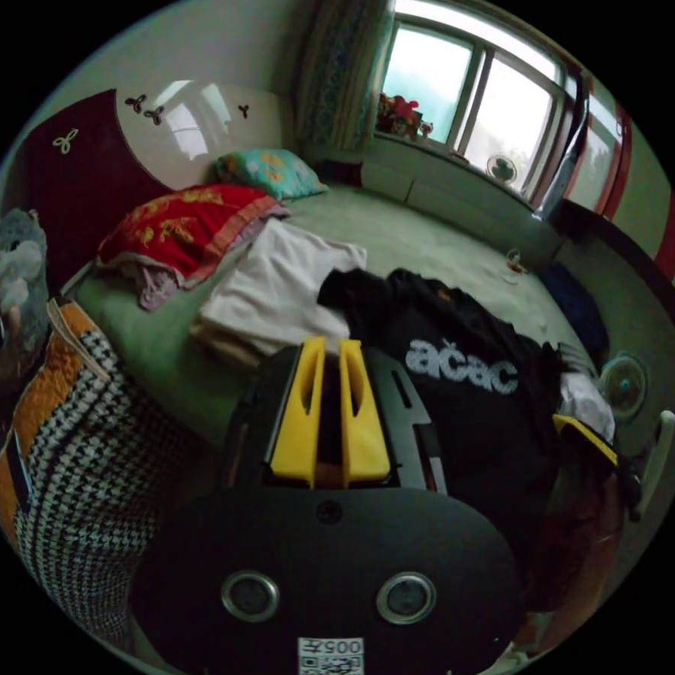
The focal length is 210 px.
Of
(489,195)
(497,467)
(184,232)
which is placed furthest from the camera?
(489,195)

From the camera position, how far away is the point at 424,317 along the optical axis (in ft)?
1.71

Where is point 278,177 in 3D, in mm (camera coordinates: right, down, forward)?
(-272, -770, 827)

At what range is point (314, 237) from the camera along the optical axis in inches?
19.70

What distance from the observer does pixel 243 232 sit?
2.070 feet

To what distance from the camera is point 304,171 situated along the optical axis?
101.5 centimetres

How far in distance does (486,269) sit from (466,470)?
1.06 metres

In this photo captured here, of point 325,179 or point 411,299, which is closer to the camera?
point 411,299

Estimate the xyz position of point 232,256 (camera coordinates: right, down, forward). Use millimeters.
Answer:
(-305, -243, 555)

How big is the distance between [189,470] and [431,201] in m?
2.23

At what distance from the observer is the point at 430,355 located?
45.8 cm

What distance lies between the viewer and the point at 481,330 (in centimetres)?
51.4

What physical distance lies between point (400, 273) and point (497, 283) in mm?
709

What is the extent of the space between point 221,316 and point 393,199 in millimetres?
1696

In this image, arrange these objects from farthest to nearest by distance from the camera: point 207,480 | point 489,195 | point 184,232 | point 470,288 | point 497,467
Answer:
point 489,195 → point 470,288 → point 207,480 → point 184,232 → point 497,467

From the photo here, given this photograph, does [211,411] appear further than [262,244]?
No

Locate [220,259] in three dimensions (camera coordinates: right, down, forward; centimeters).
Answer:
(-32.0, -21.9, 50.9)

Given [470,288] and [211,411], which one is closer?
[211,411]

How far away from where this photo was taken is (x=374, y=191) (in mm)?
1512

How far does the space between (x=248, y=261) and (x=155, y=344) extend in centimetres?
25.4

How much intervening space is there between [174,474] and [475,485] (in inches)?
32.84

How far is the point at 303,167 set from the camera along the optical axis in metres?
1.04

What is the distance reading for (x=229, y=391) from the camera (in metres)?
0.33
